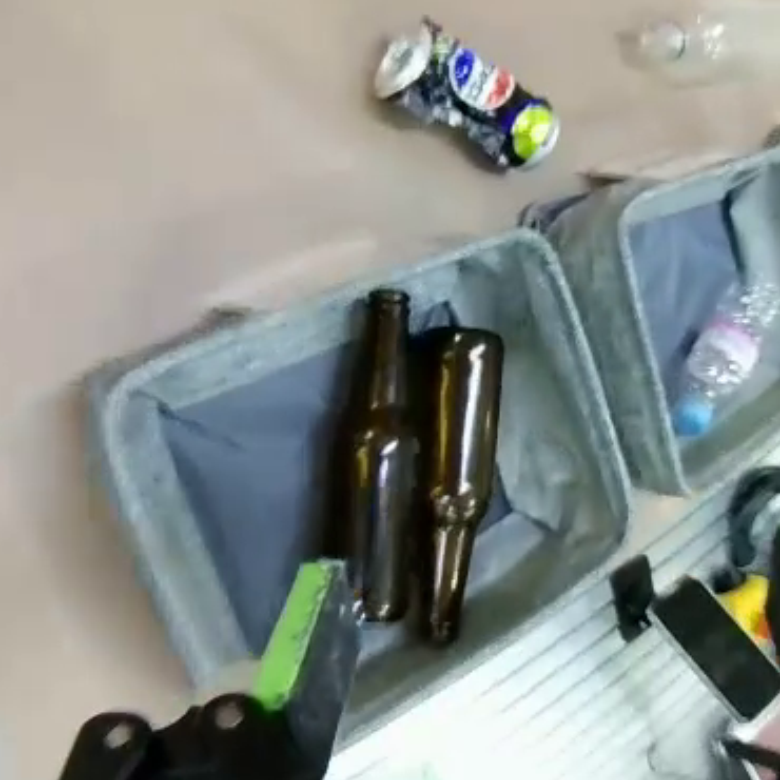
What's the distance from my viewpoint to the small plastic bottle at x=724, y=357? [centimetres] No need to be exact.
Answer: 60 centimetres
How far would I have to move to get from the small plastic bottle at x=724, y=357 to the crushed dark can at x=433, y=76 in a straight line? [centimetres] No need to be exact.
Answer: 32 centimetres
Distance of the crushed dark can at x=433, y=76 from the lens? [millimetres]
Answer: 483 millimetres
